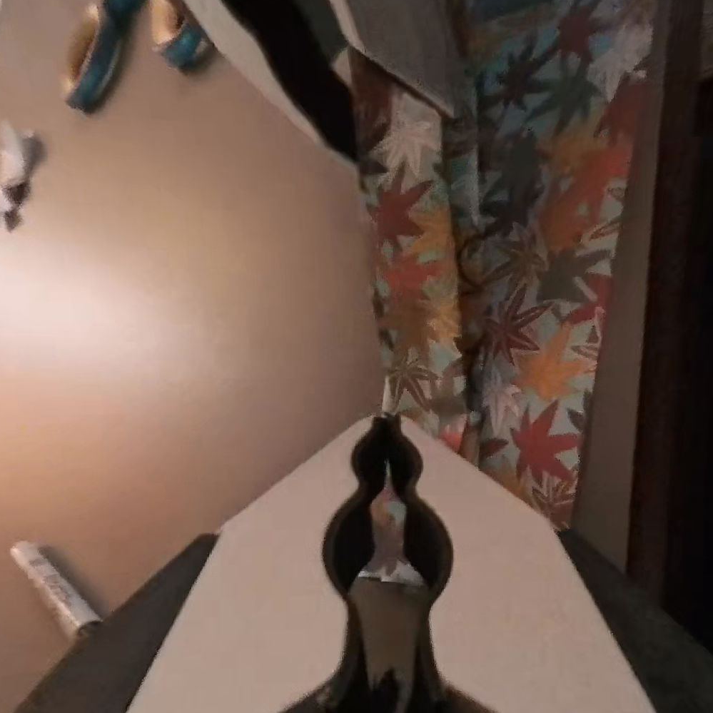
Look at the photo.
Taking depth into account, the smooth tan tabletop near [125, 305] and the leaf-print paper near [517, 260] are 7.7 inches apart.
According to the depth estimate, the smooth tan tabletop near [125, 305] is 11.1 inches from the camera.
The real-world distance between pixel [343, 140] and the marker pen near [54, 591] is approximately 8.1 inches.
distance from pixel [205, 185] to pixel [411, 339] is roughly 5.8 inches
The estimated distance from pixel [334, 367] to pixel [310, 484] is 2.9 inches.
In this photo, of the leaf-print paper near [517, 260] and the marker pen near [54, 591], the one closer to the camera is the leaf-print paper.
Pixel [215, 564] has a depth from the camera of 3.4 inches.
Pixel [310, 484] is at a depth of 4.2 inches.
